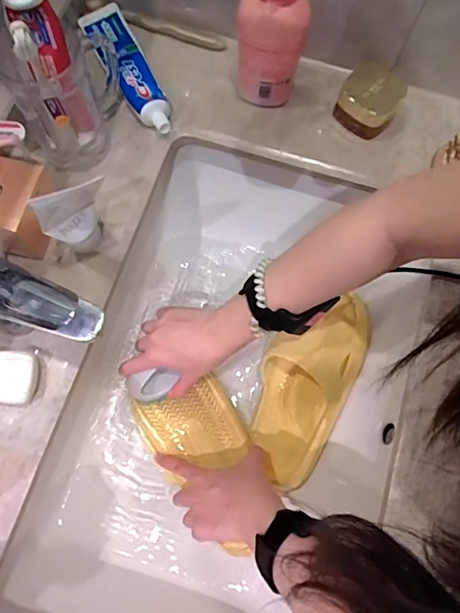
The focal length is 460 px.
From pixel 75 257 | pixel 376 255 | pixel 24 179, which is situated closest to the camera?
pixel 376 255

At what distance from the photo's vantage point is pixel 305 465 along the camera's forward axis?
0.53 meters

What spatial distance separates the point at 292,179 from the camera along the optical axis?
1.850ft

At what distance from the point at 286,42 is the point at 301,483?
469 mm

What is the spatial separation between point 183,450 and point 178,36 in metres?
0.50

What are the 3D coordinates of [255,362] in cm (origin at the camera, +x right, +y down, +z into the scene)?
(3.4, 7.5, 62.0)

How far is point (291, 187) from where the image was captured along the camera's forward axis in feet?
1.89

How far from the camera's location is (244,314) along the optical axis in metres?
0.47

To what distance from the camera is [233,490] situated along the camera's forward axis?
0.46 m

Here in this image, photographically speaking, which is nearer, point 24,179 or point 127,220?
point 24,179

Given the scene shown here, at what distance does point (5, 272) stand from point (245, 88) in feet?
1.15

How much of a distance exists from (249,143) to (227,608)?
0.52 metres

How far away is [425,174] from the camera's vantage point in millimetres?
313

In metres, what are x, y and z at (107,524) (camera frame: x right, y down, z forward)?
(-0.143, 0.255, 0.542)

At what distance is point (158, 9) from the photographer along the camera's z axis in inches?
22.17

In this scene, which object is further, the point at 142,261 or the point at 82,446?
the point at 142,261

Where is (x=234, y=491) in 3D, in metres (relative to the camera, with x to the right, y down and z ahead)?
(0.004, 0.181, 0.454)

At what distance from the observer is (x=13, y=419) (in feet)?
1.41

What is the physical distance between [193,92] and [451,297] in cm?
36.9

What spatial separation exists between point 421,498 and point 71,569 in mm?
366

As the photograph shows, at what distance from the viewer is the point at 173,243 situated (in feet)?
2.09

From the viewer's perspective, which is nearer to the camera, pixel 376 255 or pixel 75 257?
pixel 376 255

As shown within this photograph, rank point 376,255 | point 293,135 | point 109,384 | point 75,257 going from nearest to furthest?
point 376,255 < point 75,257 < point 293,135 < point 109,384
